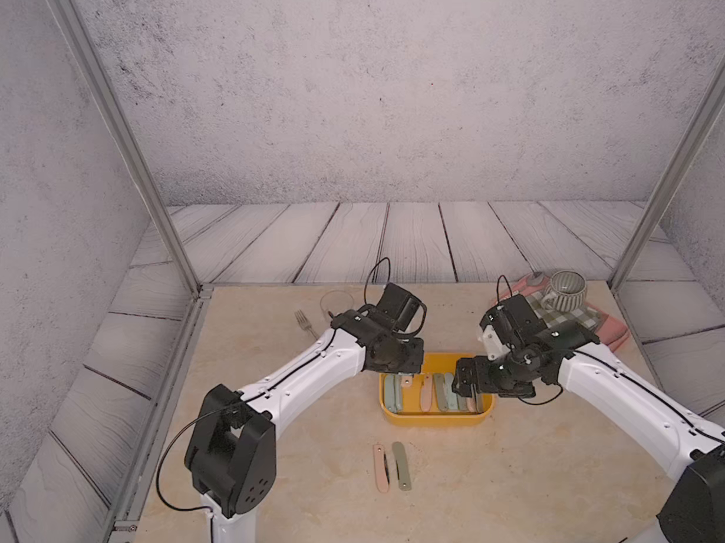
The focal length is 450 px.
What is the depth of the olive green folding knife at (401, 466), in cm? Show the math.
True size ≈ 9.7 cm
Edges: (396, 442), (406, 490)
Size in the image = √((406 - 396)² + (490 - 442)²) = 49 px
Distance from the camera = focal length × true size / size in the image = 450 × 9.7 / 49 = 89.1 cm
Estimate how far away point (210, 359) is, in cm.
108.7
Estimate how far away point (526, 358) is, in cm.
61.4
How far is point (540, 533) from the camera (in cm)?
82.2
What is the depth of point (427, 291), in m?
1.233
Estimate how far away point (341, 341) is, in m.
0.608
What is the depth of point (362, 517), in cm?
84.2
